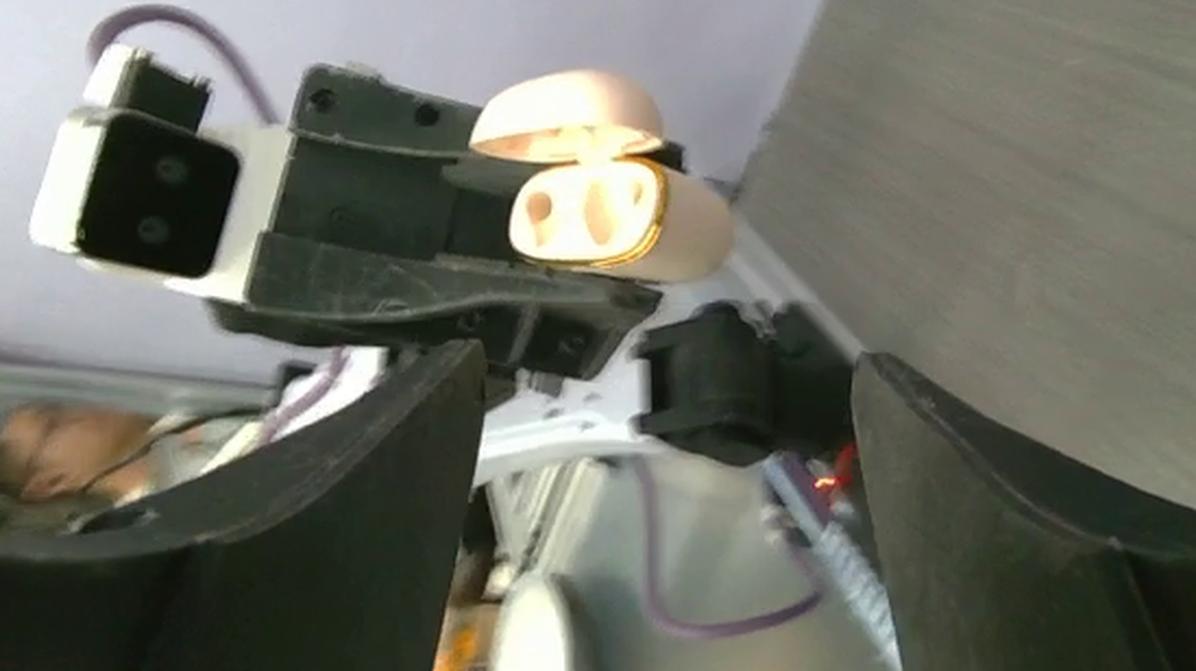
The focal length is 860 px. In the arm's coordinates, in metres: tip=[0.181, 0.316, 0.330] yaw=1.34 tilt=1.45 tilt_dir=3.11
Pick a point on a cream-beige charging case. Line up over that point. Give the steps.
Cream-beige charging case: pixel (606, 212)
Going straight down, the gripper lands: right of the picture
Error right in the picture ≈ -0.014 m
Error up in the picture ≈ 0.037 m
Picture right, in the arm's axes = (cos(yaw), sin(yaw)) = (cos(1.34), sin(1.34)) = (0.229, 0.973)
Picture up, in the arm's axes = (-sin(yaw), cos(yaw)) = (-0.973, 0.229)
Move = error right × picture right + error up × picture up = -0.014 × (0.229, 0.973) + 0.037 × (-0.973, 0.229) = (-0.039, -0.005) m
New position = tip + move = (0.181, 0.316) + (-0.039, -0.005) = (0.142, 0.311) m
Distance to move = √((-0.039)² + (-0.005)²) = 0.039 m
Lined up before moving (within 0.02 m)? 0.039 ≥ 0.02, so no
